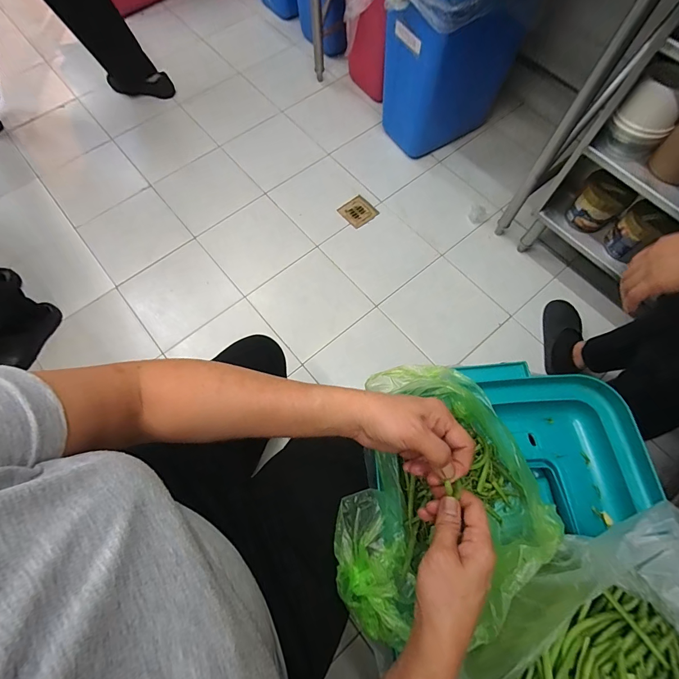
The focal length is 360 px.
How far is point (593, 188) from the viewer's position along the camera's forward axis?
99.3 centimetres

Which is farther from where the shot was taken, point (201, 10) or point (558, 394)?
point (201, 10)

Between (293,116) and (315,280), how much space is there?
2.685 ft

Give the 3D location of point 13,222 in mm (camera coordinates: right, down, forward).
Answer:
(-1204, -432, 1338)

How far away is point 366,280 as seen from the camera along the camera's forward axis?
1.214 metres

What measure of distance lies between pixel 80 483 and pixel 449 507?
29.2 cm

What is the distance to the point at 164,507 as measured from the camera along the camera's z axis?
23.1cm

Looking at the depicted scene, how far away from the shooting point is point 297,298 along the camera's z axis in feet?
3.883

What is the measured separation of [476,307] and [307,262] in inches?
22.87

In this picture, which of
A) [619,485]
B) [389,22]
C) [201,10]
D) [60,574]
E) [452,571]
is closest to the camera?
[60,574]

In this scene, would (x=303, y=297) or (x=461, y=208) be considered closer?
(x=303, y=297)

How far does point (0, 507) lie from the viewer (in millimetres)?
170

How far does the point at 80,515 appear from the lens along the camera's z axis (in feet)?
0.635

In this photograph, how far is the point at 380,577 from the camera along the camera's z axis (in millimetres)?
364

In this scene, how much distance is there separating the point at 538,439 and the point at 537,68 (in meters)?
1.496

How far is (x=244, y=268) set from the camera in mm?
1219

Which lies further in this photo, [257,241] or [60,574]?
[257,241]

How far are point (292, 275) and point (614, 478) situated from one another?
3.260 feet

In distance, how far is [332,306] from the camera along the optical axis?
3.844 ft

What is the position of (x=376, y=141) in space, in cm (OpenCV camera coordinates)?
(14.8, -79.6, 145.8)

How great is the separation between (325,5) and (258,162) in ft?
2.058

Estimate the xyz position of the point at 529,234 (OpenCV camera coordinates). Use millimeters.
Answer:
(621, -343, 1188)

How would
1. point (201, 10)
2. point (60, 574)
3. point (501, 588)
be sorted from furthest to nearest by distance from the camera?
point (201, 10), point (501, 588), point (60, 574)
